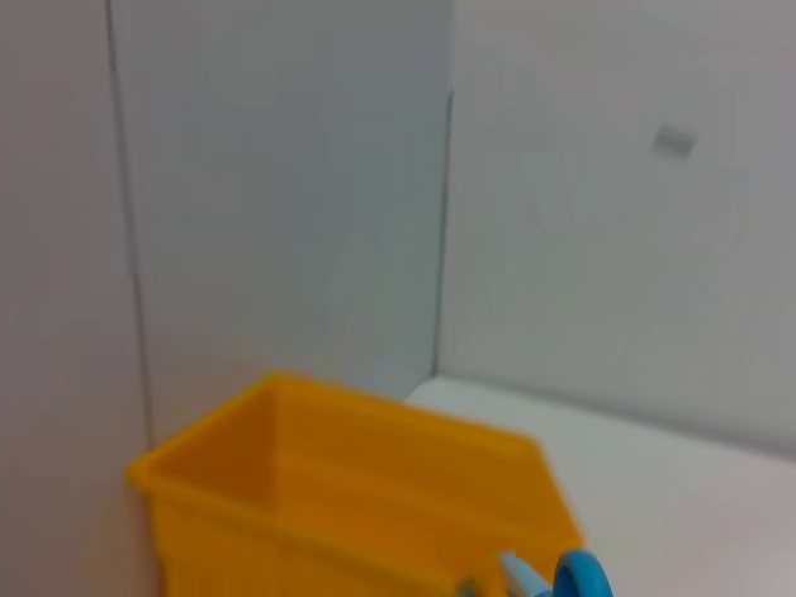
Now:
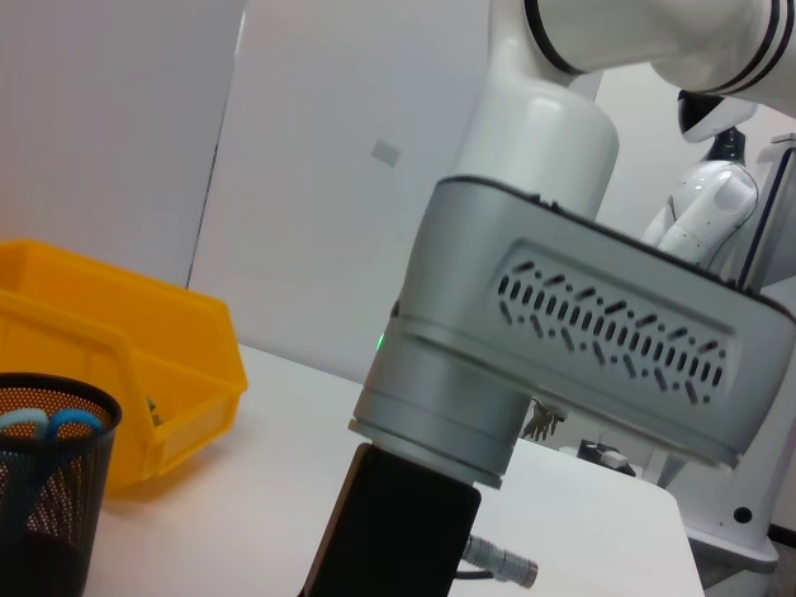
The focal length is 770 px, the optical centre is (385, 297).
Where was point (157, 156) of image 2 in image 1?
[388, 211]
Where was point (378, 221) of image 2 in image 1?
[672, 229]
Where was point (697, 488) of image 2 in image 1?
out of view
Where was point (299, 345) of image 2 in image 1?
[584, 390]
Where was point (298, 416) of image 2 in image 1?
[623, 519]
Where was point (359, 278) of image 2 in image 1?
[654, 303]
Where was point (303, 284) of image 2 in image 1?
[579, 318]
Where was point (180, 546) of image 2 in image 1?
out of view
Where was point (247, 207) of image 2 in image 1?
[494, 234]
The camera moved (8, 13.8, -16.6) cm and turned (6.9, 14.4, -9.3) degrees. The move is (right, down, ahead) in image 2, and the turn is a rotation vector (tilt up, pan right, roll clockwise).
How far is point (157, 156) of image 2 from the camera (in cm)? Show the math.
In image 1: (388, 211)
Lens distortion: small
Without the rotation = (388, 211) rotated by (-6.9, -14.4, 9.3) degrees = (199, 289)
Shift in y = 289 - 156 = 133 px
Pixels from centre = 289 - 297 = -8 px
Depth = (focal length * move down - pixels from centre * move ahead) / shift = (770 * 13.8 - (-8) * (-16.6)) / 133 = (10626 - 132.8) / 133 = 10493.2 / 133 = 78.9 cm
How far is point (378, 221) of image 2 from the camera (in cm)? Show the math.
In image 1: (672, 229)
Lens distortion: small
Without the rotation = (672, 229) rotated by (-6.9, -14.4, 9.3) degrees = (466, 353)
Shift in y = 353 - 221 = 132 px
Pixels from centre = 353 - 297 = 56 px
Depth = (focal length * move down - pixels from centre * move ahead) / shift = (770 * 13.8 - 56 * (-16.6)) / 132 = (10626 - (-929.6)) / 132 = 11555.6 / 132 = 87.5 cm
